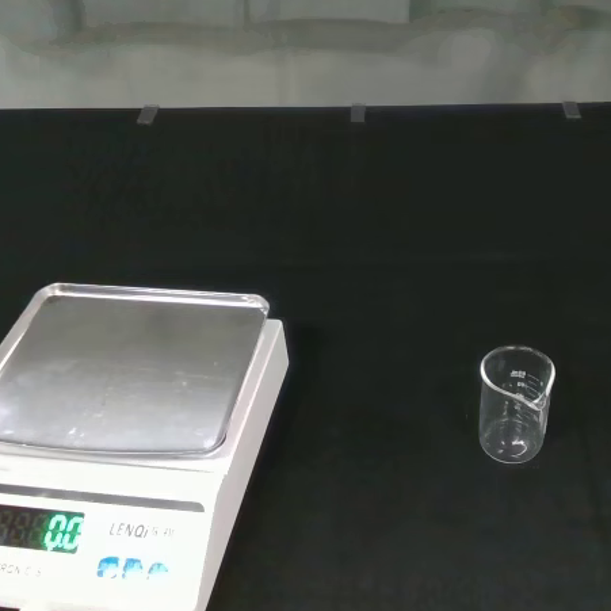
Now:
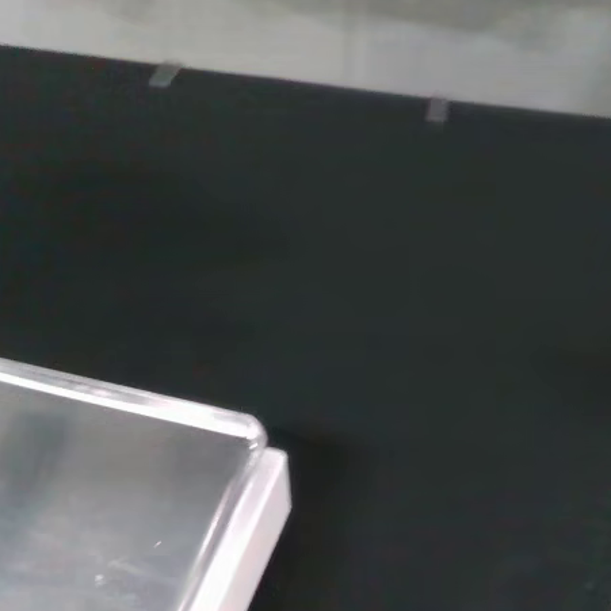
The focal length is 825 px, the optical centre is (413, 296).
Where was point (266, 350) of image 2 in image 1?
[258, 279]
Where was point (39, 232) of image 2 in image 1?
[83, 227]
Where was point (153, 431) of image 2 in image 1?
[199, 310]
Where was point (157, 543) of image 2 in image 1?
[215, 363]
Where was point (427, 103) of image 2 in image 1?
[349, 110]
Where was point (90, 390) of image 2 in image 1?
[154, 294]
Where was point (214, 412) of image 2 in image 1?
[235, 297]
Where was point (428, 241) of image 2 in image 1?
[363, 201]
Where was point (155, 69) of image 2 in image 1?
[139, 112]
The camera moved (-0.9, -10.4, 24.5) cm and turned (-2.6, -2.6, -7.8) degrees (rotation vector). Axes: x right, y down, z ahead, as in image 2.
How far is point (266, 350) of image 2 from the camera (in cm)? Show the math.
Same point in image 1: (258, 279)
Lens distortion: small
With the camera's turn undone = (258, 279) rotated by (2.6, 2.6, 7.8) degrees = (302, 224)
Shift in y = 224 - 350 = -126 px
Pixels from centre = 224 - 296 = -72 px
Depth = (focal length * move down - pixels from centre * move ahead) / shift = (825 * (-10.4) - (-72) * 24.5) / (-126) = (-8580 - (-1764)) / (-126) = -6816 / (-126) = 54.1 cm
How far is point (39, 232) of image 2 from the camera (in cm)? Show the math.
Same point in image 1: (83, 227)
Lens distortion: small
With the camera's turn undone = (83, 227) rotated by (2.6, 2.6, 7.8) degrees = (138, 149)
Shift in x = 138 - 39 = 99 px
Pixels from centre = 138 - 413 = -275 px
Depth = (focal length * move right - pixels from centre * move ahead) / shift = (825 * (-0.9) - (-275) * 24.5) / 99 = (-742.5 - (-6737.5)) / 99 = 5995 / 99 = 60.6 cm
